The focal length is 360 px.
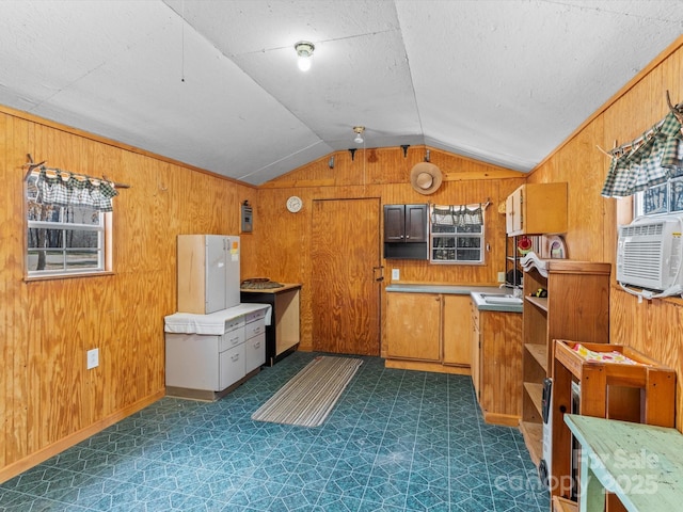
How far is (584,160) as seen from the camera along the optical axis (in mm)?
2406

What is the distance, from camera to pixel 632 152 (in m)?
1.64

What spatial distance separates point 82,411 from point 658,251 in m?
3.68

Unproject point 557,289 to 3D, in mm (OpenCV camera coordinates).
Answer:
(1250, 194, 2064)

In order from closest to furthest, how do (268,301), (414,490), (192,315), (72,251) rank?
(414,490), (72,251), (192,315), (268,301)

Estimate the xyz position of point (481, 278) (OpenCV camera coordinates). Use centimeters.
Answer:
(176, 29, 448)

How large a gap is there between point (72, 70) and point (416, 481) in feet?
10.6

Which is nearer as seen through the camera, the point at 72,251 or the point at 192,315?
the point at 72,251

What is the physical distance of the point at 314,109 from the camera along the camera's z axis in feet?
10.8

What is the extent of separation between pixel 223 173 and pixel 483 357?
3528mm

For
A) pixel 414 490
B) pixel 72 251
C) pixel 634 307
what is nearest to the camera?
pixel 634 307

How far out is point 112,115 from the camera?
2.63m

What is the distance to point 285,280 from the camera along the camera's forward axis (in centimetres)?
517

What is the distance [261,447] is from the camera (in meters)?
2.60

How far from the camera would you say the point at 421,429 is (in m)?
2.86

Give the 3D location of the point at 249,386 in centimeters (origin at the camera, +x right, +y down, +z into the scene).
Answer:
(-97, 138, 376)

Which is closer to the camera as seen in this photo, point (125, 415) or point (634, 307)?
point (634, 307)

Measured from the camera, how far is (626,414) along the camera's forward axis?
1.62m

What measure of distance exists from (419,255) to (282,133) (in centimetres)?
223

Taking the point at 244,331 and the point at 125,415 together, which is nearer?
the point at 125,415

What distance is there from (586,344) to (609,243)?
0.58m

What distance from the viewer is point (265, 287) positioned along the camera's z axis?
14.8ft

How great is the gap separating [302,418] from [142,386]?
1512 millimetres
